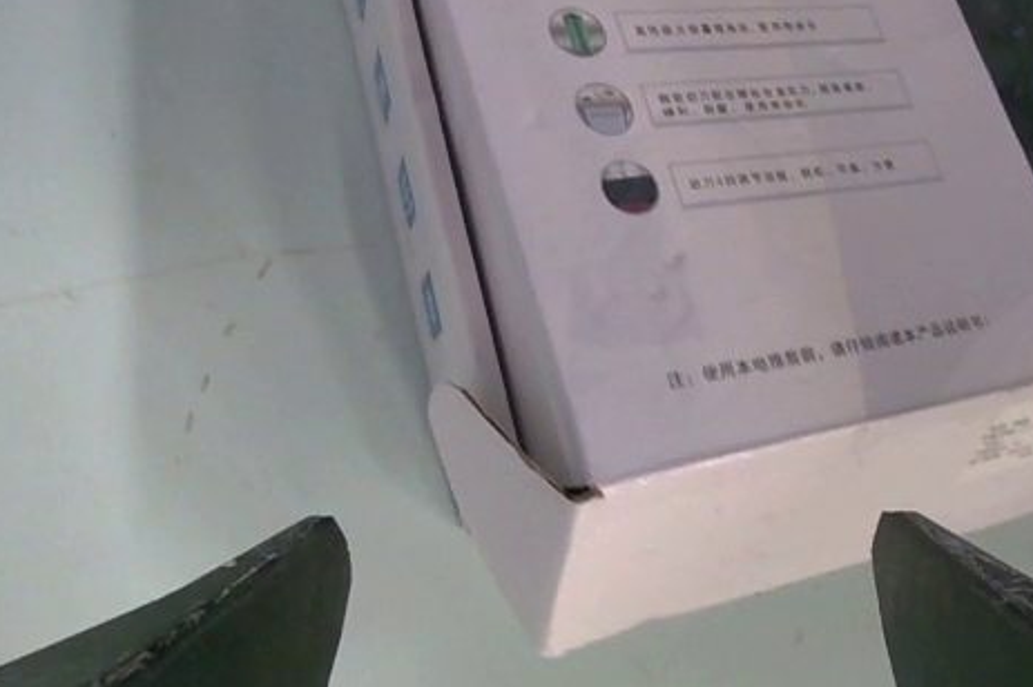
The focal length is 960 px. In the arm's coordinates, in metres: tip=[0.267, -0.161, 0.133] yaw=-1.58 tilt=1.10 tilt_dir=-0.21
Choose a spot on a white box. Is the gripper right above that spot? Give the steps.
White box: at (996, 384)
Spot straight below the gripper: (480, 567)
Offset right in the picture ~ 0.111 m
Offset up in the picture ~ 0.041 m
Picture right, in the arm's axes = (cos(yaw), sin(yaw)) = (cos(-1.58), sin(-1.58)) = (-0.009, -1.000)
Picture up, in the arm's axes = (-sin(yaw), cos(yaw)) = (1.000, -0.009)
Move = offset right * picture right + offset up * picture up = 0.111 * (-0.009, -1.000) + 0.041 * (1.000, -0.009) = (0.040, -0.111) m
Goal = tip + move = (0.267, -0.161) + (0.040, -0.111) = (0.307, -0.272) m
Length of the move = sqrt(0.040**2 + (-0.111)**2) = 0.118 m
Lined up (within 0.02 m)? 0.118 >= 0.02, so no
